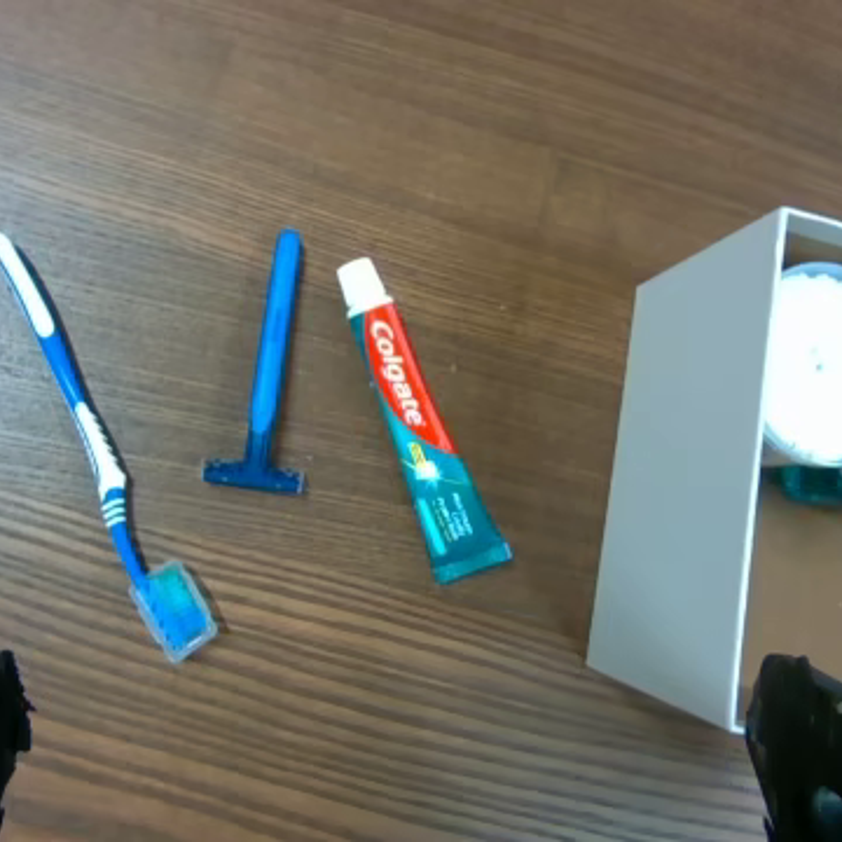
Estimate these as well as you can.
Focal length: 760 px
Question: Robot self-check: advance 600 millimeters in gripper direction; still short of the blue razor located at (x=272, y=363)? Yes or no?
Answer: no

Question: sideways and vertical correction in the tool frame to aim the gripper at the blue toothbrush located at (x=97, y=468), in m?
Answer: left by 0.117 meters / down by 0.078 meters

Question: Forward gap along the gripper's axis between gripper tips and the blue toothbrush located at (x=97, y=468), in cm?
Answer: 19.5 centimeters

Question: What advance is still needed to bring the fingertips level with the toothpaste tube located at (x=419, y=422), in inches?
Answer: 8.7 inches

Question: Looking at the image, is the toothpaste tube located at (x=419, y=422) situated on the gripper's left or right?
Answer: right

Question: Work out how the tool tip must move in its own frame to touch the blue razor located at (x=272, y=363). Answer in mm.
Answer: left by 49 millimeters / down by 47 millimeters / forward by 230 millimeters

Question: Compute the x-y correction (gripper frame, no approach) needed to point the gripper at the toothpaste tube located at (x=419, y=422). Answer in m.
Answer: right by 0.014 meters / down by 0.070 meters

